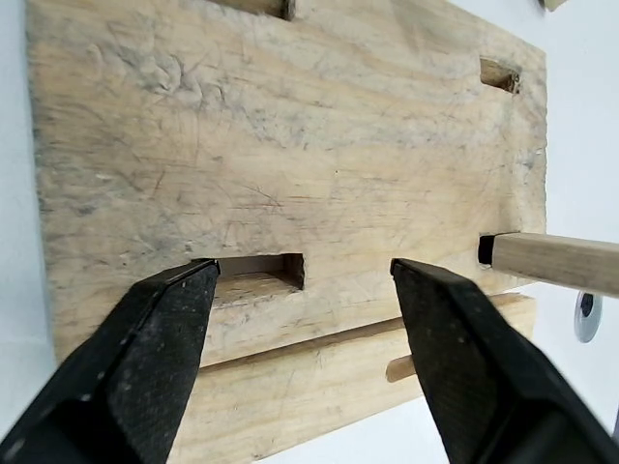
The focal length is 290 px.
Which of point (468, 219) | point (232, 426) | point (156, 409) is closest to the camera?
point (156, 409)

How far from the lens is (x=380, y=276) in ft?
0.407

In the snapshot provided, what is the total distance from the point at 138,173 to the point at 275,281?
57mm

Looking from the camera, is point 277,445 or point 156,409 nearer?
point 156,409

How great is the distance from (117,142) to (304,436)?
12.1cm

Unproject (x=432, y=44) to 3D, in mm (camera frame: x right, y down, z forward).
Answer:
(56, -91, 130)

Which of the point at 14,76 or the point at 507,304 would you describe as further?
the point at 507,304

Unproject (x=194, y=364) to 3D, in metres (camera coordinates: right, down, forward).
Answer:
(-0.031, 0.032, 0.082)

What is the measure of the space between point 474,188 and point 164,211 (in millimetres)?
139

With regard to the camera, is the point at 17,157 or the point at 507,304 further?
the point at 507,304

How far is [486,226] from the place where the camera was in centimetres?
15.2

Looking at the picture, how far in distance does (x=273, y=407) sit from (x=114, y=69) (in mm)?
118

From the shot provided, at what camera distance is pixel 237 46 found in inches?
3.64

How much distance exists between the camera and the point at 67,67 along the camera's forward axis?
2.95 inches

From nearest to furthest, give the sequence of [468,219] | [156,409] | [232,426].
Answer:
[156,409] < [232,426] < [468,219]

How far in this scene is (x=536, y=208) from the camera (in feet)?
0.555

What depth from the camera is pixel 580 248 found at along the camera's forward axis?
5.04 inches

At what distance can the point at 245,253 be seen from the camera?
0.325 feet

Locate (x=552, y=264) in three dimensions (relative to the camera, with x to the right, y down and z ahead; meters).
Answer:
(0.114, 0.006, 0.136)

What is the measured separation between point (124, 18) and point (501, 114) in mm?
167

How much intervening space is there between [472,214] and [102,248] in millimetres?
154

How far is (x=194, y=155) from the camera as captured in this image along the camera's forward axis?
0.089 meters

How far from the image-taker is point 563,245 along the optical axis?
0.133 meters
